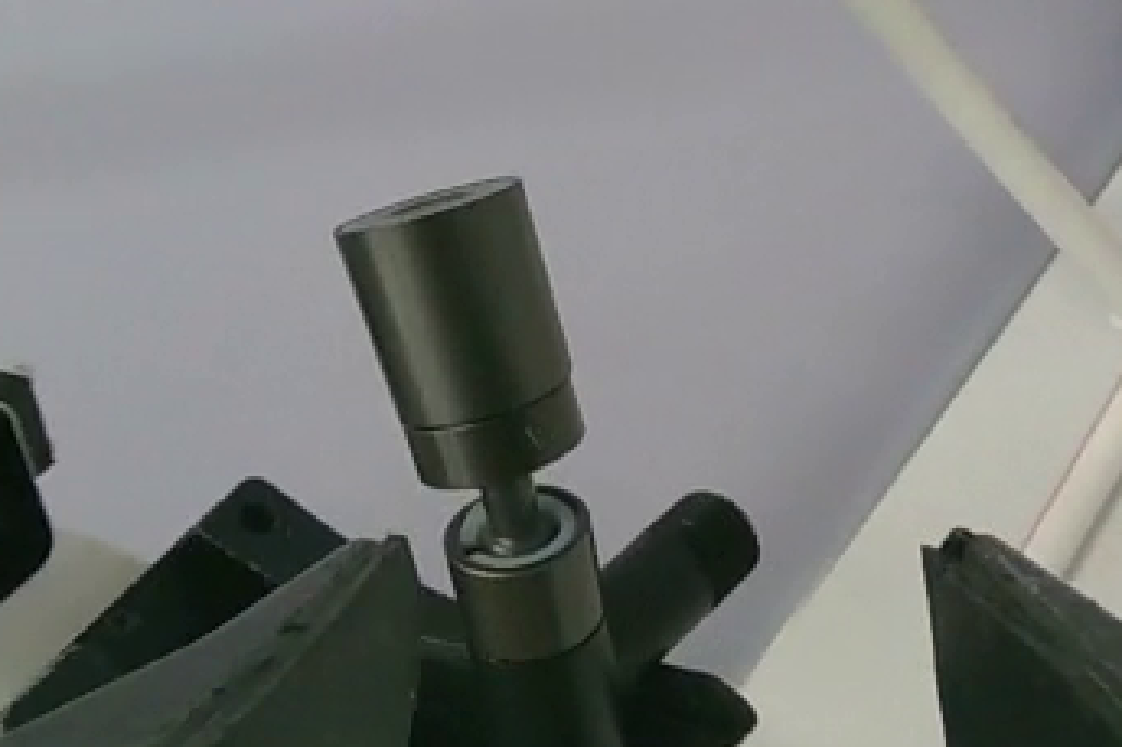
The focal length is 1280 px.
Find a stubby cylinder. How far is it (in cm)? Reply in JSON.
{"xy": [445, 265], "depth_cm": 17.2}
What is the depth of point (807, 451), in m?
0.844
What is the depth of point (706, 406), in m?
0.809
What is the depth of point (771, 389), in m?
0.825
